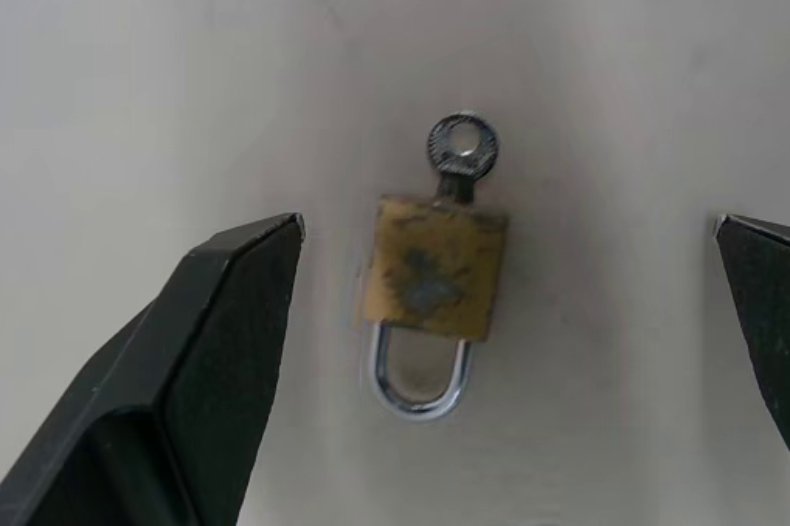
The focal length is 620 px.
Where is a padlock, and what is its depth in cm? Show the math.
Pixel: (432, 284)
Opposite edges: (407, 417), (461, 113)
Size in pixels = √((461 - 407)² + (417 - 113)²) = 309 px
Actual size ≈ 5.6 cm
Depth = focal length × actual size / size in pixels = 620 × 5.6 / 309 = 11.2 cm
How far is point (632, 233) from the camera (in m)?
0.11
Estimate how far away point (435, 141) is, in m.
0.11
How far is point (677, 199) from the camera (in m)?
0.10
